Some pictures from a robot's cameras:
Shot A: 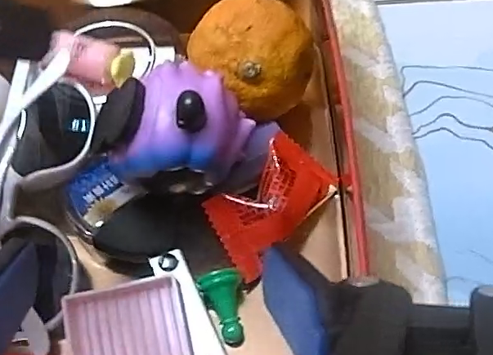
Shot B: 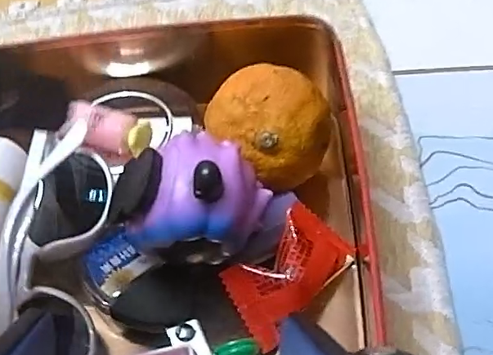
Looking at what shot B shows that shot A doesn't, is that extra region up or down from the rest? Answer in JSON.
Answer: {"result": "up"}
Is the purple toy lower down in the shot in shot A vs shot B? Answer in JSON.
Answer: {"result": "no"}
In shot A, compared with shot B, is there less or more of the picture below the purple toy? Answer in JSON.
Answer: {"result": "more"}
